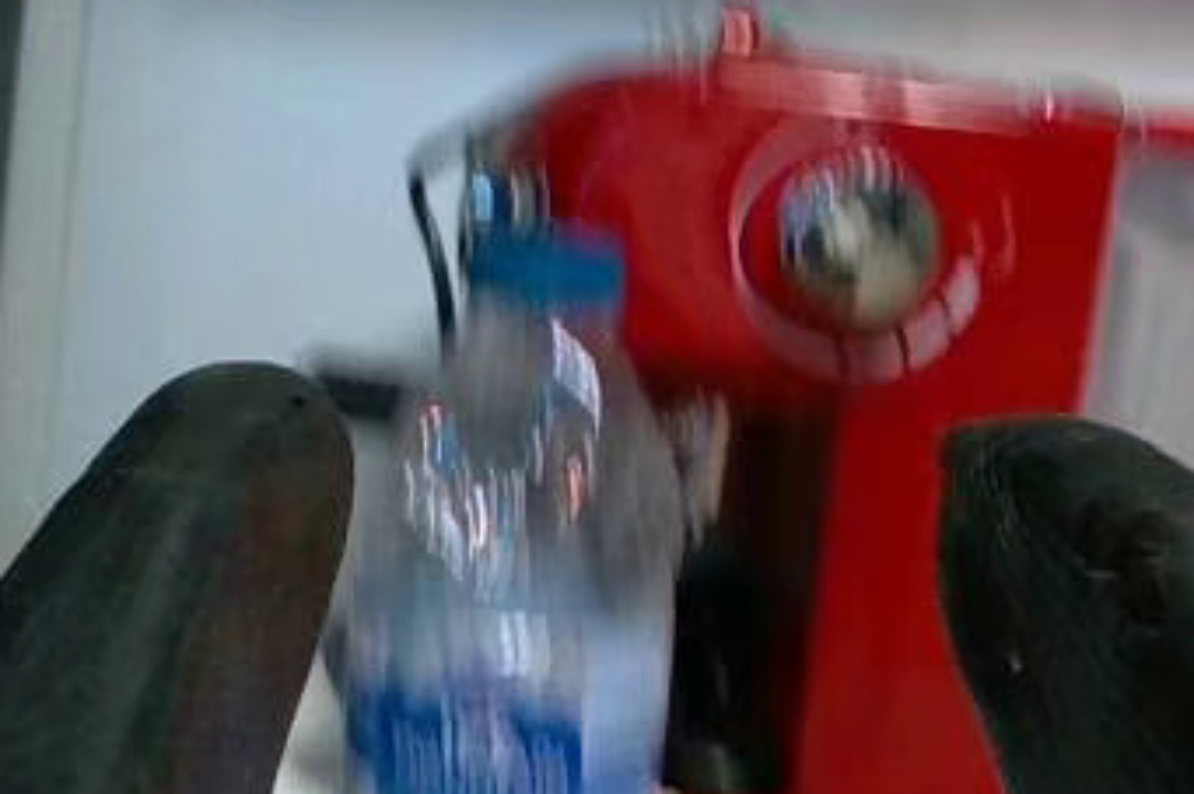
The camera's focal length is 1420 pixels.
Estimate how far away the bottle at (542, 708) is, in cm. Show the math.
True span ~ 6.1 cm
Edges: (343, 691), (664, 719)
Span in the image = sqrt((664 - 343)**2 + (719 - 691)**2) = 322 px
Depth = focal length * true span / span in the image = 1420 * 6.1 / 322 = 26.9 cm
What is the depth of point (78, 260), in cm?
69.4
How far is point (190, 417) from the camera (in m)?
0.084
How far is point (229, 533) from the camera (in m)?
0.073
